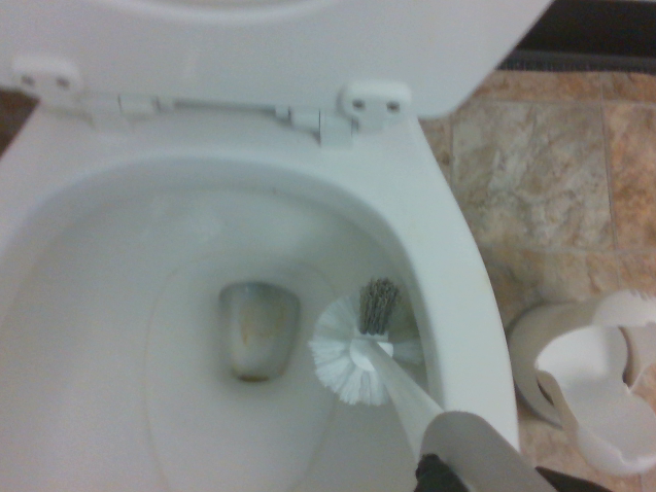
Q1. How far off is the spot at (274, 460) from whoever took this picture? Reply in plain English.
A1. The depth is 50.8 cm.

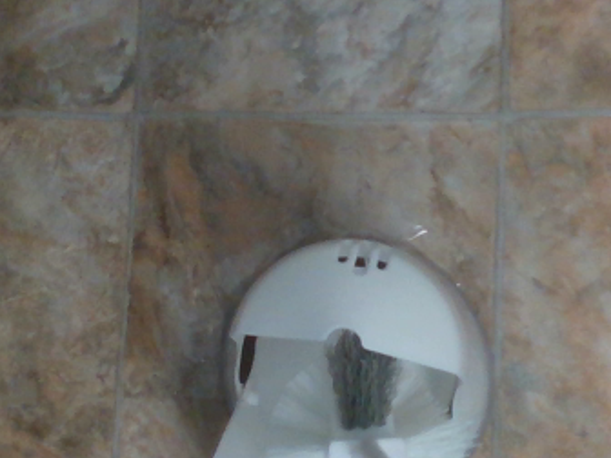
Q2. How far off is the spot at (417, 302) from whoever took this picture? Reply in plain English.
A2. The depth is 40.6 cm.

